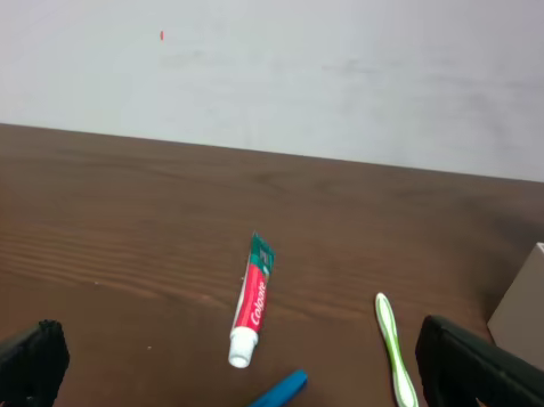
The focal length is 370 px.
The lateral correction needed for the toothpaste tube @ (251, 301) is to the right.
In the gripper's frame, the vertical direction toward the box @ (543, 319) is down.
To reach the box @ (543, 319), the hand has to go right.
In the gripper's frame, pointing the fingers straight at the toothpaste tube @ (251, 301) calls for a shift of 1.5 centimeters right and 13.3 centimeters down.
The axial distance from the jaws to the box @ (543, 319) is 12.1 centimeters.
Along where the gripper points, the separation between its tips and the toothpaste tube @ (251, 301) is 17.0 centimeters.
